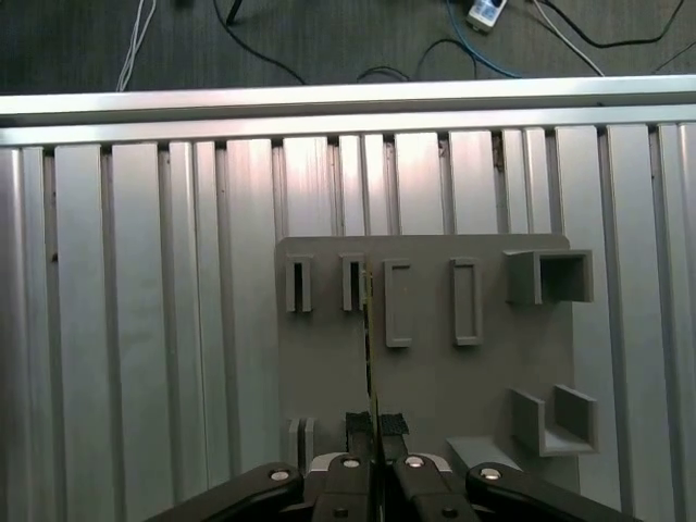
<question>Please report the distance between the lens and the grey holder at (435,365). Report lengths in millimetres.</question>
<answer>298</answer>
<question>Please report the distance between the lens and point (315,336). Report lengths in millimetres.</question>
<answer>295</answer>
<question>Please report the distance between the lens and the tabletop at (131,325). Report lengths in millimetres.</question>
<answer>296</answer>
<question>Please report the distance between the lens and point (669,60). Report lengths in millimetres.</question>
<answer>1211</answer>
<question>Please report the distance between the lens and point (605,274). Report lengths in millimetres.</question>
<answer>312</answer>
